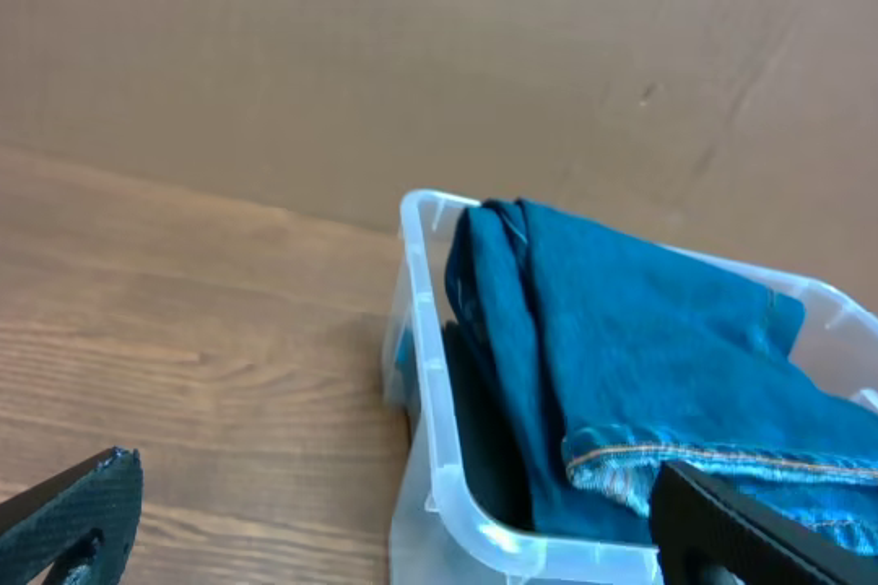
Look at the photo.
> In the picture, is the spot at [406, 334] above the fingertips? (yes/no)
Yes
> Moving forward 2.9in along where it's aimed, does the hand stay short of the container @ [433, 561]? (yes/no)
Yes
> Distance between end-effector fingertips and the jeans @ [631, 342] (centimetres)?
22.7cm
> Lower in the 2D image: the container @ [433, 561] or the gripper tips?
The container @ [433, 561]
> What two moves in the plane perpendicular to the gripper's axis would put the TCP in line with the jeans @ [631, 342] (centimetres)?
12.7cm to the right / 7.5cm down
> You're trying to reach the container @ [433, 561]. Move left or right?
Right
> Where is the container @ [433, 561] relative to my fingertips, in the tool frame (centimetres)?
1.9cm to the right / 14.9cm down / 9.6cm forward
